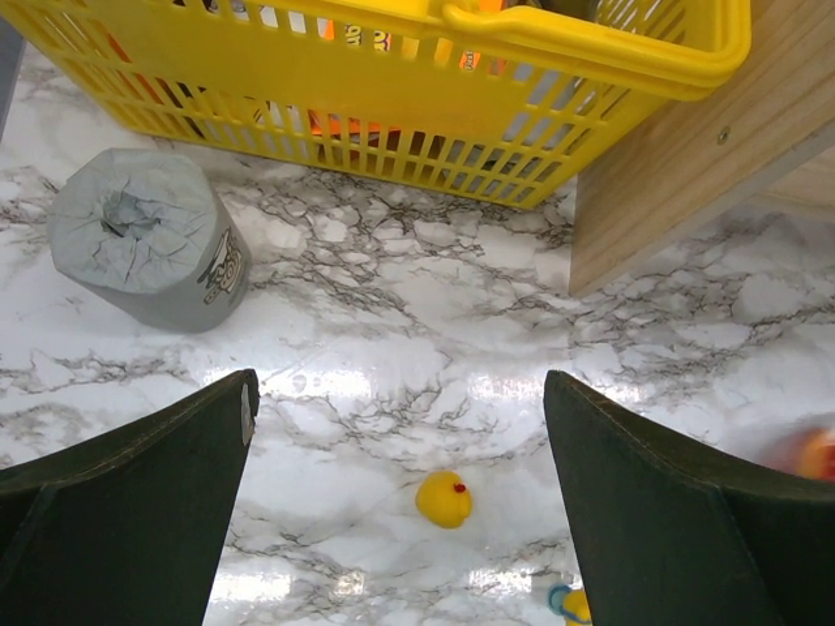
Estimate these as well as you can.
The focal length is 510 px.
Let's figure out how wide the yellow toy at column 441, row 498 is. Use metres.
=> The estimated width of the yellow toy at column 441, row 498 is 0.041 m.
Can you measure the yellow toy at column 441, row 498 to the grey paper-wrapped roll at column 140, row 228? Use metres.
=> Going straight from the yellow toy at column 441, row 498 to the grey paper-wrapped roll at column 140, row 228 covers 0.273 m.
